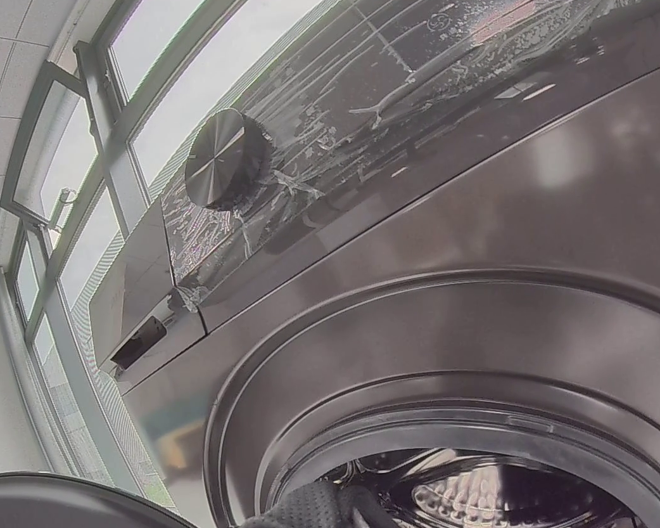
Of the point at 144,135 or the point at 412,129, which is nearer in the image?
the point at 412,129

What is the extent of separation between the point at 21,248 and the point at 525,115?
3937mm

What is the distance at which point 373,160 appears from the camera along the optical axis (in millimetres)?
147

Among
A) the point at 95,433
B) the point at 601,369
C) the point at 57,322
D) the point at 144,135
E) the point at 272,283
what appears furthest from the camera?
the point at 57,322

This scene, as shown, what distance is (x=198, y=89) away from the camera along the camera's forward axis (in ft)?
4.196

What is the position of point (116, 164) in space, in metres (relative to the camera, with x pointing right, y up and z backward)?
(-1.031, 0.525, -1.428)

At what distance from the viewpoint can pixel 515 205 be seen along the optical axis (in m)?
0.124

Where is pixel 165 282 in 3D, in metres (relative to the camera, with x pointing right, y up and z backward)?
(-0.120, -0.010, -0.223)

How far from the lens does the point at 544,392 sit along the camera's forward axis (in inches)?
5.03

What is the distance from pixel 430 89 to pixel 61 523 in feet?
1.292

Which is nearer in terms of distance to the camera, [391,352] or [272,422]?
[391,352]

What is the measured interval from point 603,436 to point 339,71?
0.693ft

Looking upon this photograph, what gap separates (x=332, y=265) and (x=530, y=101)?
115mm

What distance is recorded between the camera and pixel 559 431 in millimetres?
119

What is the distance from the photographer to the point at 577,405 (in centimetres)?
11.9

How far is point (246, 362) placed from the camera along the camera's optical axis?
0.204 meters

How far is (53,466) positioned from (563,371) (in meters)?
3.905

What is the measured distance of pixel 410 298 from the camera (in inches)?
5.99

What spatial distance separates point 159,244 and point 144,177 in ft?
5.033

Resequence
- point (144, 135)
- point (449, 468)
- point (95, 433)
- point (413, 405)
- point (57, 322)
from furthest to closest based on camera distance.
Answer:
point (57, 322)
point (95, 433)
point (144, 135)
point (449, 468)
point (413, 405)

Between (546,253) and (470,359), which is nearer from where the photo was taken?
(546,253)

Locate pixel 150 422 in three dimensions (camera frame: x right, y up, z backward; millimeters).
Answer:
(-184, -156, -279)

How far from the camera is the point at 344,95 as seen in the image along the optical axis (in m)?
0.151
